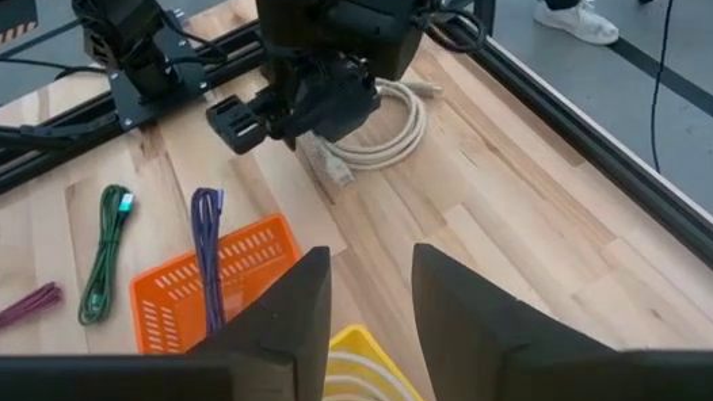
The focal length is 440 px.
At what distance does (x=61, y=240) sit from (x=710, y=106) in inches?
70.71

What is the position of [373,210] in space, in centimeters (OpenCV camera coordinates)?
(1.7, 1.0, 45.8)

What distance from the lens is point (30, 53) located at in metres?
2.222

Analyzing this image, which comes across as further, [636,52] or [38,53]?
[38,53]

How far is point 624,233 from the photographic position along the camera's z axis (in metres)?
0.410

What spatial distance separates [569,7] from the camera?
1684mm

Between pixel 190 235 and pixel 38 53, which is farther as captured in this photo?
pixel 38 53

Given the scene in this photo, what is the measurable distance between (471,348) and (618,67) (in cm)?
184.0

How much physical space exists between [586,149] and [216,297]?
0.386 metres

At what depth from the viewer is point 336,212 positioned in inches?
18.22

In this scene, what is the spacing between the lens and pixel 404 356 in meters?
0.380

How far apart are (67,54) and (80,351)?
90.89 inches

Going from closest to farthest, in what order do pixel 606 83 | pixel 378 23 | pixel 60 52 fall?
pixel 378 23
pixel 606 83
pixel 60 52

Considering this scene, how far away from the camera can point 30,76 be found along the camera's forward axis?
186.0 centimetres

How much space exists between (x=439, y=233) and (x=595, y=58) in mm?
1531

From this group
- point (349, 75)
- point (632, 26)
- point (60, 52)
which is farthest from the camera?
point (60, 52)

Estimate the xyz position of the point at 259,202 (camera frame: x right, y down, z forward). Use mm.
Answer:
(-108, 2, 483)

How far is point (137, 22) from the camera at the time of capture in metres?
0.460

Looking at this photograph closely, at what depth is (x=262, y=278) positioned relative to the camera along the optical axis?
0.431 m

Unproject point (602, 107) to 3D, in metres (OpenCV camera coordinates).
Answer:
(0.827, -0.314, 1.512)

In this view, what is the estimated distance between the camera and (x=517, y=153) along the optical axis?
46.9 centimetres

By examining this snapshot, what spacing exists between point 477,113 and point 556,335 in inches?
18.39

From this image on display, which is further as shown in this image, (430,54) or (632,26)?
(632,26)
